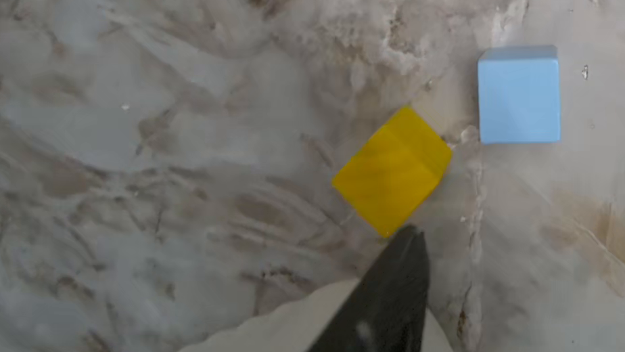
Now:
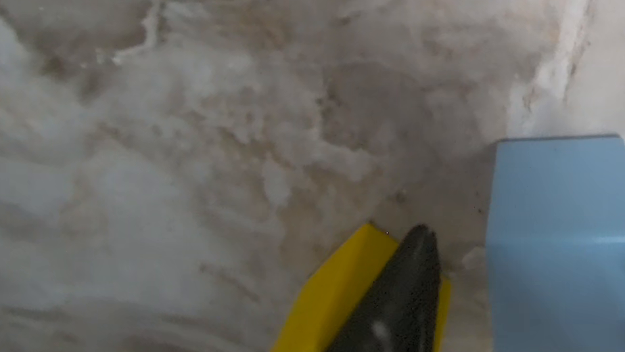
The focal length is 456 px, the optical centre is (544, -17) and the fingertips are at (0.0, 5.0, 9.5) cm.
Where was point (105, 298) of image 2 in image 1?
[234, 161]
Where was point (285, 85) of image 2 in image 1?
[374, 11]
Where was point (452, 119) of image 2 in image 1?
[461, 34]
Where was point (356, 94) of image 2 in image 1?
[411, 17]
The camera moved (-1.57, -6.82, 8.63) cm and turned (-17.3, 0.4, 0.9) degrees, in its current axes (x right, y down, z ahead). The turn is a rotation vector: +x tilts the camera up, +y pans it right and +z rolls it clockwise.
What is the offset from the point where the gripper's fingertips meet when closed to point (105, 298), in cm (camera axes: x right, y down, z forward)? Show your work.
Same point in image 1: (234, 161)
Lens distortion: small
Corrected for the turn = (234, 161) rotated by (17.3, -0.4, -0.9) degrees = (252, 20)
Shift in y = 20 - 298 = -278 px
Pixels from centre = 20 - (-17) = 37 px
Depth = (focal length * move down - pixels from centre * move ahead) / shift = (456 * (-6.82) - 37 * 8.63) / (-278) = (-3109.92 - 319.31) / (-278) = -3429.23 / (-278) = 12.3 cm
Right of the camera ≈ -11.9 cm
Down from the camera ≈ 8.0 cm
Offset = (right, down, depth) - fingertips = (-11.9, 8.0, 12.3) - (0.0, 5.0, 9.5) = (-11.9, 3.0, 2.8) cm
If I closed now, would that point be between the fingertips? no
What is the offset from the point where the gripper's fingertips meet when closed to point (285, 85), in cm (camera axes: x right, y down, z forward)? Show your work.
Same point in image 1: (374, 11)
Lens distortion: small
Corrected for the turn = (374, 11) rotated by (17.3, -0.4, -0.9) degrees = (365, -126)
Shift in y = -126 - 85 = -211 px
Pixels from centre = -126 - (-17) = -109 px
Depth = (focal length * move down - pixels from centre * move ahead) / shift = (456 * (-6.82) - (-109) * 8.63) / (-211) = (-3109.92 - (-940.67)) / (-211) = -2169.25 / (-211) = 10.3 cm
Right of the camera = (x - centre x) * depth / focal length = (285 - 544) * 10.3 / 456 = -5.9 cm
Down from the camera = (y - centre y) * depth / focal length = (85 - (-17)) * 10.3 / 456 = 2.3 cm
Offset = (right, down, depth) - fingertips = (-5.9, 2.3, 10.3) - (0.0, 5.0, 9.5) = (-5.9, -2.7, 0.8) cm
If I closed now, would that point be between the fingertips? no
